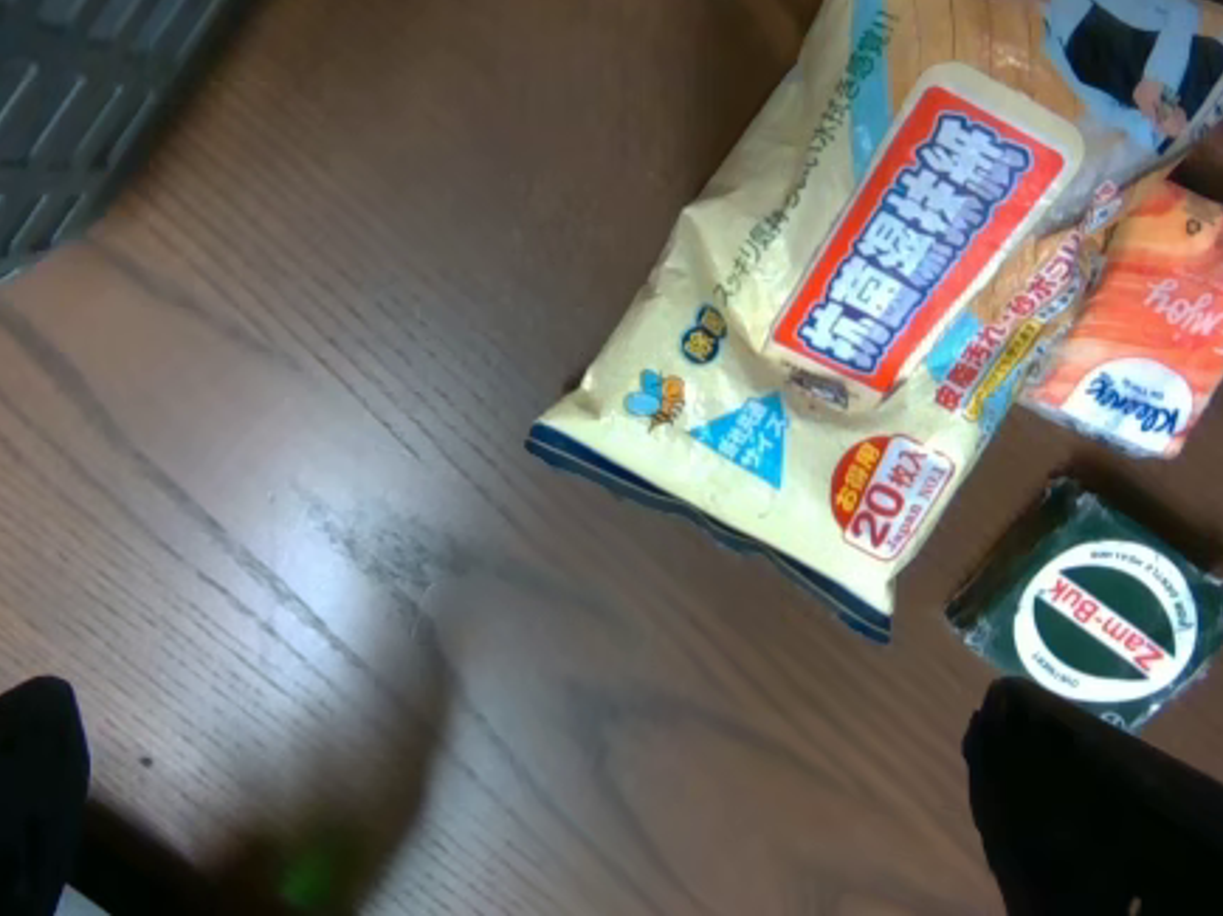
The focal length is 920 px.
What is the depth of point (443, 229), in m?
0.31
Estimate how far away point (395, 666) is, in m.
0.34
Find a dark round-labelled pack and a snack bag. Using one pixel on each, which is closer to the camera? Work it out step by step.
Dark round-labelled pack: pixel (1089, 610), depth ≈ 28.8 cm
Snack bag: pixel (1013, 71), depth ≈ 23.9 cm
Compare the depths: 23.9 < 28.8
Closer: snack bag
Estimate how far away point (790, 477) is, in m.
0.28
